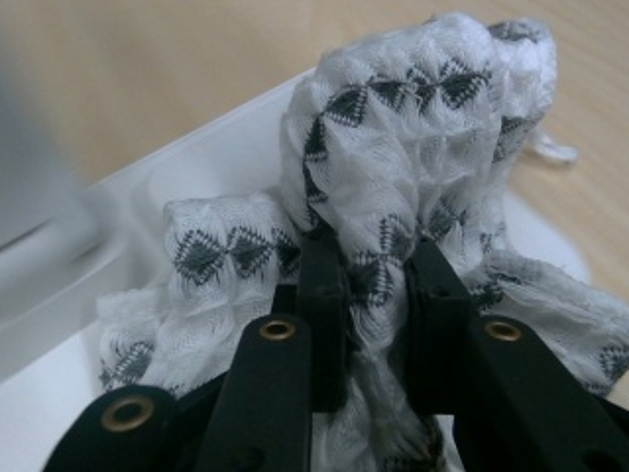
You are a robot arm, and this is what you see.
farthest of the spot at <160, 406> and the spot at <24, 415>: the spot at <24, 415>
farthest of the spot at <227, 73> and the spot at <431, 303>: the spot at <227, 73>
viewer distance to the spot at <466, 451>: 69 millimeters
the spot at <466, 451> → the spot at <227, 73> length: 165 millimeters
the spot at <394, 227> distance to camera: 82 millimeters
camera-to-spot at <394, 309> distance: 79 millimeters
